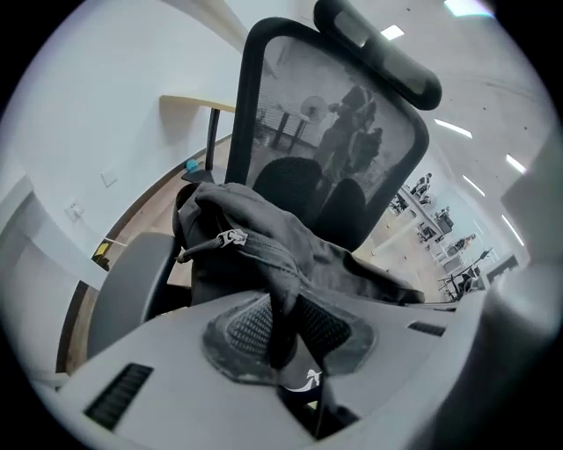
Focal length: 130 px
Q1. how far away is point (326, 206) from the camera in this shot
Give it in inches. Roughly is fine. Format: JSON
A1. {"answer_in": 12}

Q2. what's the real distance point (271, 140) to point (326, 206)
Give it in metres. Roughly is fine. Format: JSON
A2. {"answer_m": 0.20}

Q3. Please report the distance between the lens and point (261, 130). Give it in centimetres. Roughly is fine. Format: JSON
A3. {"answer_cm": 22}

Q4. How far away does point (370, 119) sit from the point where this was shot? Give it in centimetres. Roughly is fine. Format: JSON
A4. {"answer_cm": 22}

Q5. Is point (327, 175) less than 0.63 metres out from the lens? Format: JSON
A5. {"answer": true}

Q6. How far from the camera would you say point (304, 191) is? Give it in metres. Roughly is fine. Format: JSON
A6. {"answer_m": 0.29}

